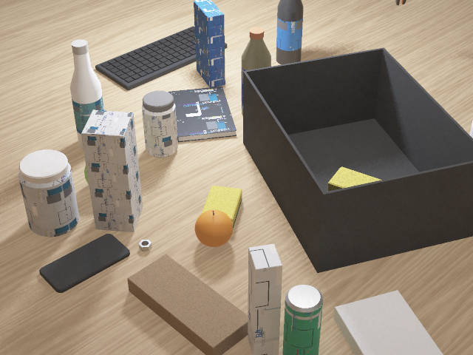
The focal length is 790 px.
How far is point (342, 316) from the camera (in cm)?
121.7
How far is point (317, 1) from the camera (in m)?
2.161
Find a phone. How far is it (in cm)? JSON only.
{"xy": [83, 262], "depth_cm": 134.1}
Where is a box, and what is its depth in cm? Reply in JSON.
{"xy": [264, 299], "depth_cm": 110.2}
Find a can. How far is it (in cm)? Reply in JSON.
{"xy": [302, 320], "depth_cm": 109.6}
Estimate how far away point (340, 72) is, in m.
1.597
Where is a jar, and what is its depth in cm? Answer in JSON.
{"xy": [48, 193], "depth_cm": 134.0}
